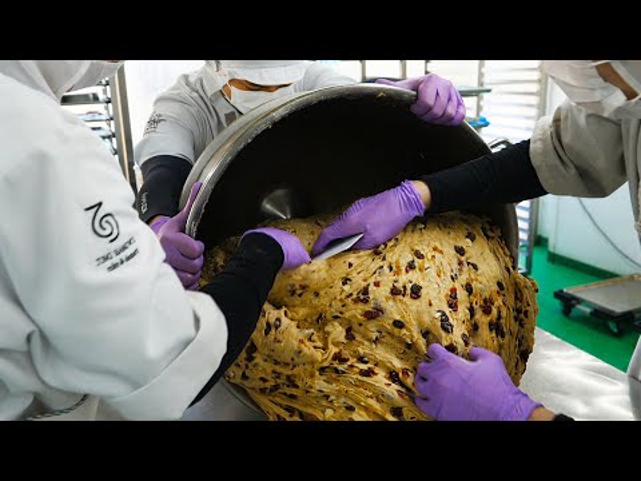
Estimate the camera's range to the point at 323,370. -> 1.21 meters
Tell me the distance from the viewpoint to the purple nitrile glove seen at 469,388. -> 1.18 meters
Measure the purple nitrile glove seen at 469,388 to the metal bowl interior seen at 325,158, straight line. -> 0.48 meters
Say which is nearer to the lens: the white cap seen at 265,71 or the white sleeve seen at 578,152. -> the white sleeve
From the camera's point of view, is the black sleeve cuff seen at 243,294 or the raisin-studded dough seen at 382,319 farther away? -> the raisin-studded dough
